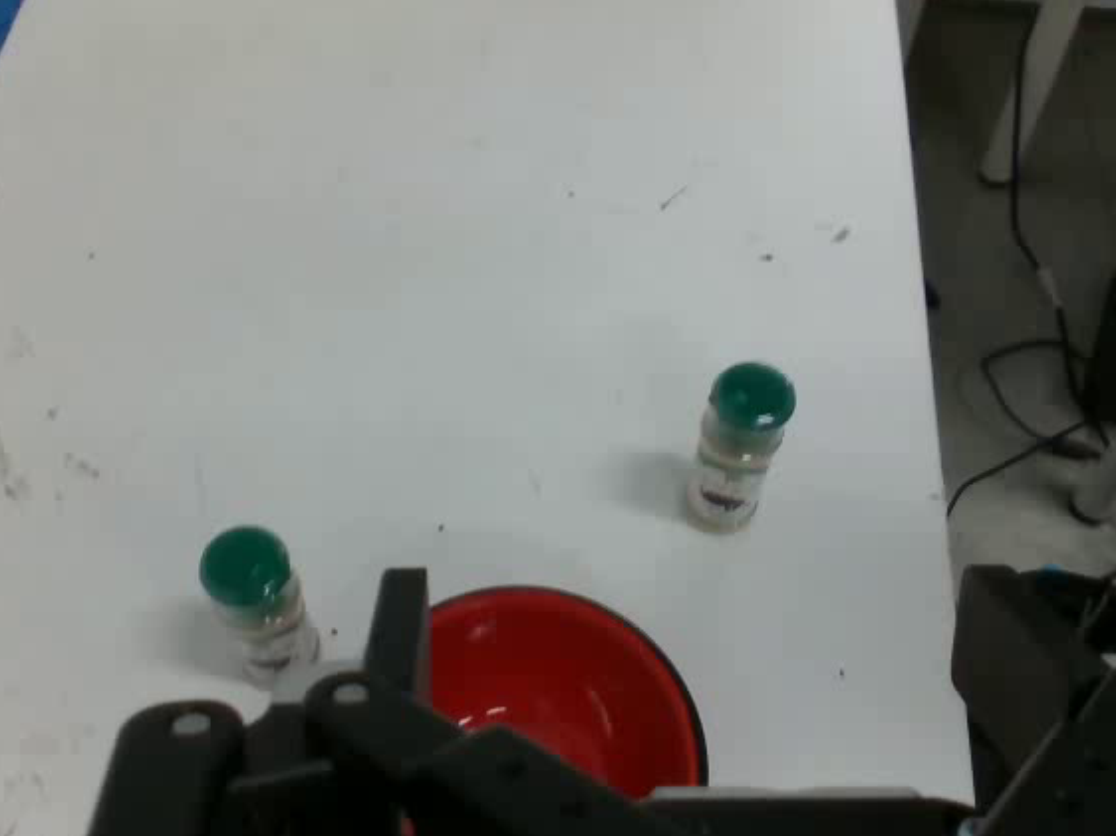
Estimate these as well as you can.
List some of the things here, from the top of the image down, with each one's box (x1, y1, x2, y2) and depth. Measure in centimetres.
black cable: [979, 340, 1100, 461]; 123.8 cm
glass jar with green lid: [687, 361, 796, 530]; 52.8 cm
glass jar with green lid: [199, 526, 320, 687]; 49.1 cm
red bowl: [431, 588, 707, 798]; 54.6 cm

